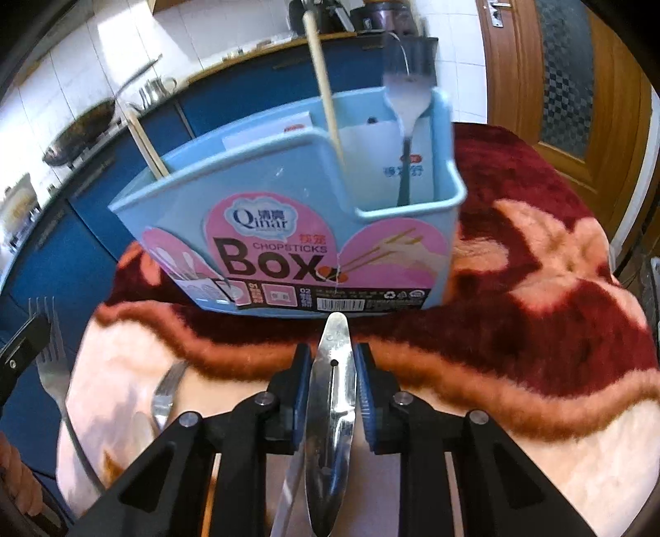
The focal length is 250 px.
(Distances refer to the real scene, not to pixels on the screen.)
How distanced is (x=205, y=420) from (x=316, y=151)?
96mm

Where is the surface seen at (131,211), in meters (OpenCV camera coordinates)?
(-0.107, -0.040, 0.101)

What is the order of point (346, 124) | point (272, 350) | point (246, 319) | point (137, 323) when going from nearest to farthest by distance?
point (346, 124) < point (272, 350) < point (246, 319) < point (137, 323)

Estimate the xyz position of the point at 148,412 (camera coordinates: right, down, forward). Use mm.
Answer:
(-132, 91, 131)

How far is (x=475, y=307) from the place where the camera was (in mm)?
127

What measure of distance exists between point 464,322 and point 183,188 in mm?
151

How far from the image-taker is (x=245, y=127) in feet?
0.393

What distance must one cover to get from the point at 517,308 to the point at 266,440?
14.0 centimetres

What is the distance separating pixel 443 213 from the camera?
0.292 ft

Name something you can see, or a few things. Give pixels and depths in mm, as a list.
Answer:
- blanket (536, 289): 119 mm
- fork (408, 103): 95 mm
- flat steel utensil handle (332, 397): 105 mm

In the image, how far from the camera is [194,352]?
15.5cm

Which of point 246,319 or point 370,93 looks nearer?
point 370,93

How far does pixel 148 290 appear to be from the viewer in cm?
22.5

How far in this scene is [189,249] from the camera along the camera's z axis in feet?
0.380

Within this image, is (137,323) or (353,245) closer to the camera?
(353,245)

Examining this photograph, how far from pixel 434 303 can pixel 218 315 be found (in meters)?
0.147

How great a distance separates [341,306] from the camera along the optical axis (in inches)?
5.50

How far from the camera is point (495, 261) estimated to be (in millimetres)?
153
